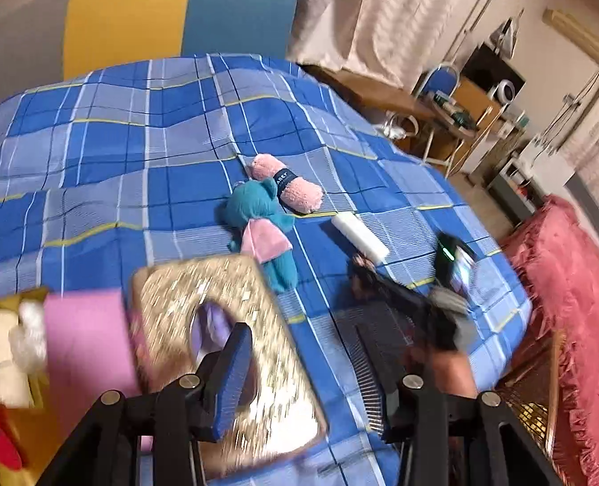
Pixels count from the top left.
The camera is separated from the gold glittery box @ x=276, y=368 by 7in.
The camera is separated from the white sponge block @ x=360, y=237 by 17in.
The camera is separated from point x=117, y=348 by 5in.
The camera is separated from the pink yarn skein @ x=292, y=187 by 16in.
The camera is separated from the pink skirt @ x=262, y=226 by 13in.
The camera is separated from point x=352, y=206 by 19in.
